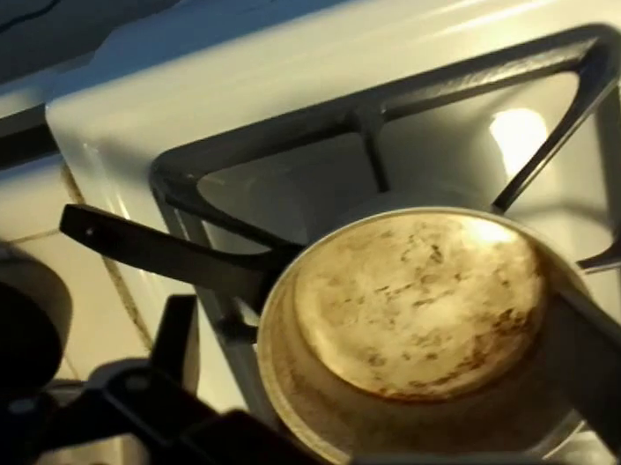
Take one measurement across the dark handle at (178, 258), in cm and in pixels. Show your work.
Actual span: about 10.1 cm
Endpoints: (72, 239), (276, 277)
Span in the image = sqrt((276 - 72)^2 + (277 - 239)^2) = 208 px
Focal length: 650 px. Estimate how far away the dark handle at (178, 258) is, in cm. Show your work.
Depth = focal length * actual span / span in the image = 650 * 10.1 / 208 = 31.6 cm
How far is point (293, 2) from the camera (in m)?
0.347
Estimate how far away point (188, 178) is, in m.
0.377
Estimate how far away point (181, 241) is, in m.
0.307
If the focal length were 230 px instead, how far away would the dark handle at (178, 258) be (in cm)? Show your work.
Depth = focal length * actual span / span in the image = 230 * 10.1 / 208 = 11.2 cm
